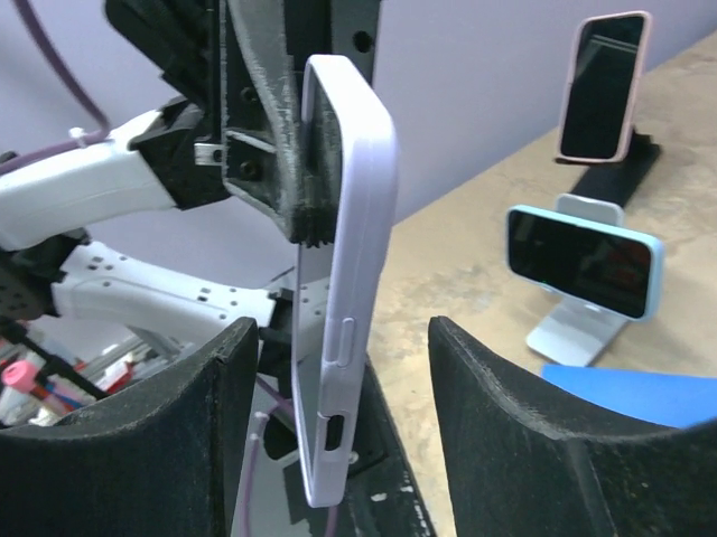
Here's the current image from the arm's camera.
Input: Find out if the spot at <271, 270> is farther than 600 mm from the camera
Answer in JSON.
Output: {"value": true}
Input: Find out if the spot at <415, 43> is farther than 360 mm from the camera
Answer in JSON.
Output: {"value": true}
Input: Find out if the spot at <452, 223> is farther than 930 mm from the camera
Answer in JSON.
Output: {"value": false}
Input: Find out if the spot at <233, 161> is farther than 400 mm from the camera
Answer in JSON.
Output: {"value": false}
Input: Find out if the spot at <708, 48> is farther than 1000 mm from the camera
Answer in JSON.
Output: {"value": false}
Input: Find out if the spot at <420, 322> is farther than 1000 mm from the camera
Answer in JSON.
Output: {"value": false}
